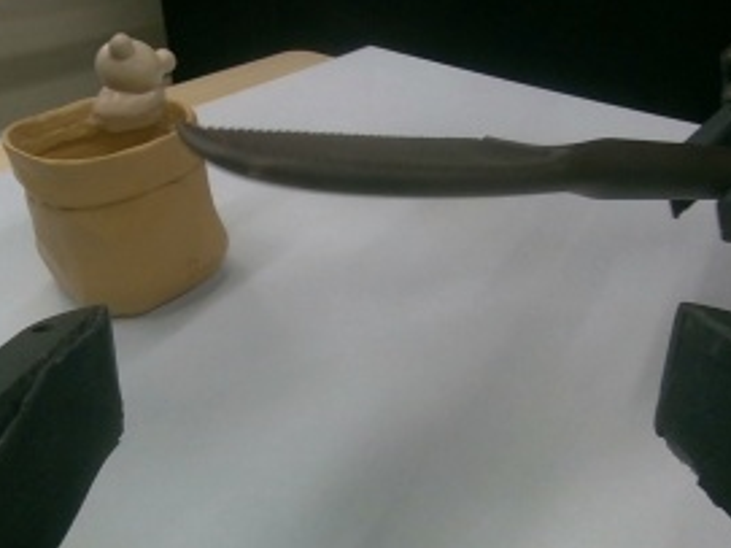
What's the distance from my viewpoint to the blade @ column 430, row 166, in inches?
5.5 inches
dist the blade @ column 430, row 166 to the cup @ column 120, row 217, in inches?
5.5 inches
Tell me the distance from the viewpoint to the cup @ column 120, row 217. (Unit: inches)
8.8 inches
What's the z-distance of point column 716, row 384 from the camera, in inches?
3.2 inches
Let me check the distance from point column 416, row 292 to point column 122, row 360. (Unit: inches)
5.4 inches
